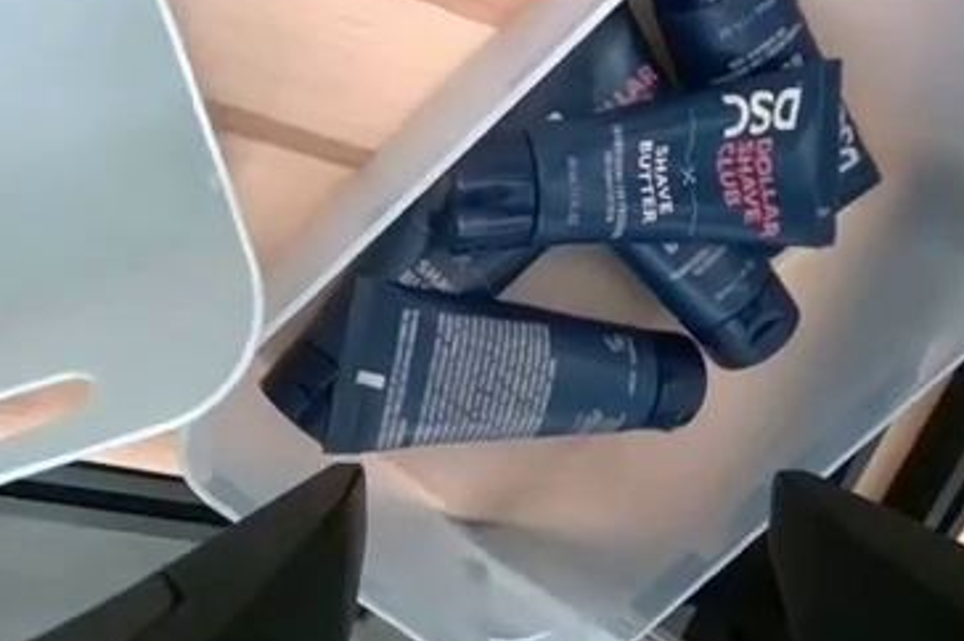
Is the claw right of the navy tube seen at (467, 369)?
Yes.
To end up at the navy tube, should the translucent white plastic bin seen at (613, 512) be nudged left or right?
Left.
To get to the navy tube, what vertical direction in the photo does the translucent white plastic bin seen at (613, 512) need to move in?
Up.
